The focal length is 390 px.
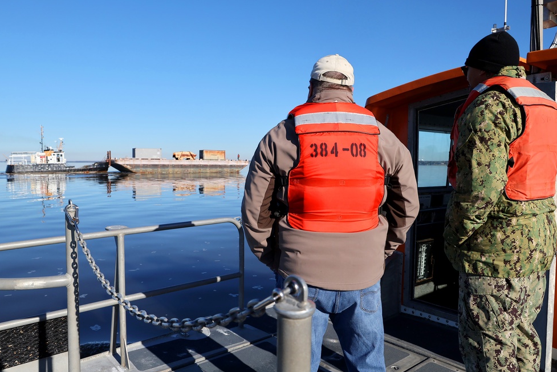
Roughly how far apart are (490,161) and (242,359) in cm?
227

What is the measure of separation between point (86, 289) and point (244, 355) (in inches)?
237

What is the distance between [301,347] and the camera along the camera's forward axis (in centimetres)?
111

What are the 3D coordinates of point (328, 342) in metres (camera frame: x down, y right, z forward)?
(1.34, 0.43, 3.33)

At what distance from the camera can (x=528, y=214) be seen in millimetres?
2046

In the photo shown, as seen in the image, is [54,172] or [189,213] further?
[54,172]

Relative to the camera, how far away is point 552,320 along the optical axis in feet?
8.55

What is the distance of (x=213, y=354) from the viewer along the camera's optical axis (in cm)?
308

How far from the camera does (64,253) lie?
11224 mm

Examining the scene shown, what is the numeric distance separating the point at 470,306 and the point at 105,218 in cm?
1709

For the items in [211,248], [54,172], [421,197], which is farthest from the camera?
[54,172]

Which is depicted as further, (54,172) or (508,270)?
(54,172)

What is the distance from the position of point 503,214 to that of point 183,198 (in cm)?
2538

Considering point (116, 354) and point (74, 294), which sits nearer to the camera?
point (74, 294)

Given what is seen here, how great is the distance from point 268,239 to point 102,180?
51680mm

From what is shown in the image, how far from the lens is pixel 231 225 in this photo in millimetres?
16594

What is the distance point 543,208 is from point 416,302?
212 centimetres

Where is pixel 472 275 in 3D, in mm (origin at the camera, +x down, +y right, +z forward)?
(484, 1056, 2107)

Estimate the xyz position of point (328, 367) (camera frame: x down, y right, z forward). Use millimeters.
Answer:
(1368, 374, 2923)

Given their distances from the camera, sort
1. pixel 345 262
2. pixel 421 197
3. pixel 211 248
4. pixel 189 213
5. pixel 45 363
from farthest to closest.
pixel 189 213 > pixel 211 248 > pixel 421 197 > pixel 45 363 > pixel 345 262

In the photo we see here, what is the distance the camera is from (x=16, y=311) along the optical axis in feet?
22.1

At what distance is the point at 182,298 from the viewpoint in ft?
25.2

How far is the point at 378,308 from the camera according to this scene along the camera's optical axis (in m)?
1.94
